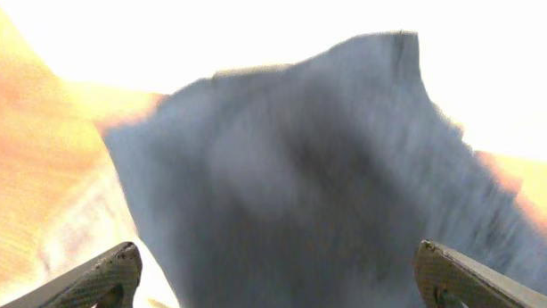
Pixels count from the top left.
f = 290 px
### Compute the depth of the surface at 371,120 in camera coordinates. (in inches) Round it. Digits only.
9

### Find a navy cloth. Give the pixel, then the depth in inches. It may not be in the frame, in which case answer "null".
294,172, 9 in

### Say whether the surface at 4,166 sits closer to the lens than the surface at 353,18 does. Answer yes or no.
No

